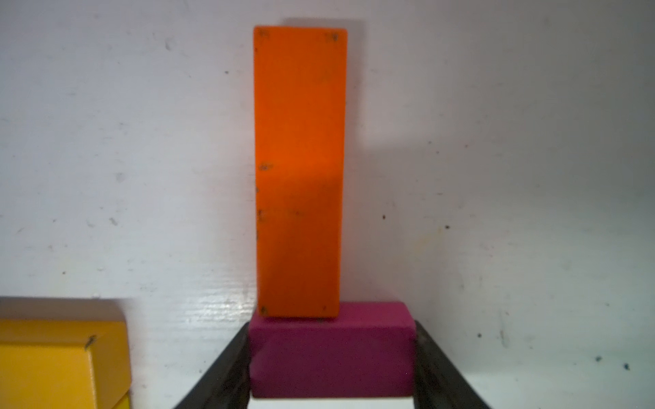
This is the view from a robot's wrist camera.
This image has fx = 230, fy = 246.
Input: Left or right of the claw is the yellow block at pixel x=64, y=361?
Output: Left!
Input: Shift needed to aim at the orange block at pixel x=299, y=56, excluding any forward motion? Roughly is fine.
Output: Shift 0 inches left and 4 inches up.
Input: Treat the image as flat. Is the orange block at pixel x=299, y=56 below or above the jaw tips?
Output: In the image, the orange block at pixel x=299, y=56 is above the jaw tips.
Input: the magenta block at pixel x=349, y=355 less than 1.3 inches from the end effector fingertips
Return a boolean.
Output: True
